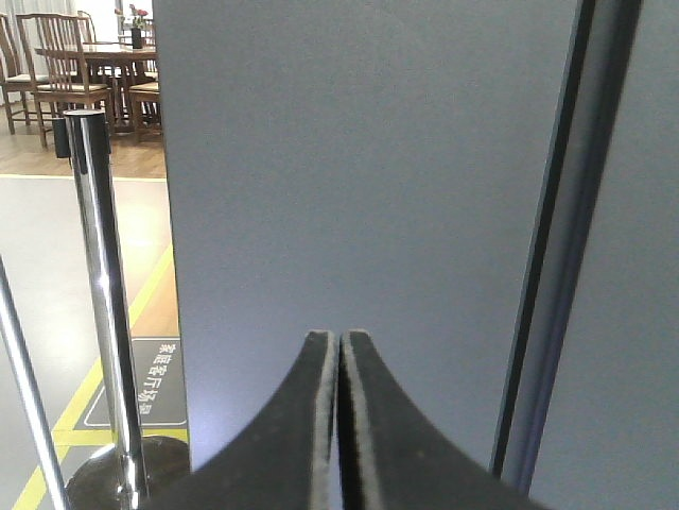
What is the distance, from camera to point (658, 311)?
0.533m

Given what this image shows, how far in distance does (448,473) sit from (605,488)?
68.3 centimetres

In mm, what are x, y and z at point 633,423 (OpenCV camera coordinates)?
(324, 205, 587)

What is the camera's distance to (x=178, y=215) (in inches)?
19.81

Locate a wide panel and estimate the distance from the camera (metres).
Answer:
(361,181), 0.497 metres

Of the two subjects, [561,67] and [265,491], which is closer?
[265,491]

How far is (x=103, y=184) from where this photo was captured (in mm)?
897

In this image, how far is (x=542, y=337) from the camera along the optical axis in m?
0.543

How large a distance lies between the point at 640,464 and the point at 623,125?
1.315ft

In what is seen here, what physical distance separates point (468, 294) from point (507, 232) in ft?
0.253

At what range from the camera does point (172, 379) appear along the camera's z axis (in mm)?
1548

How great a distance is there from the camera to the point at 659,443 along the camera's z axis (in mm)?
600

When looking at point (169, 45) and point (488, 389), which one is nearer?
point (169, 45)

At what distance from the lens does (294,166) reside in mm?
489

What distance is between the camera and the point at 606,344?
54.6cm

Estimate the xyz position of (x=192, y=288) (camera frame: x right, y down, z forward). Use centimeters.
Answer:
(-15.1, 5.1, 53.2)

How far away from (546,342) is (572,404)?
0.290 ft
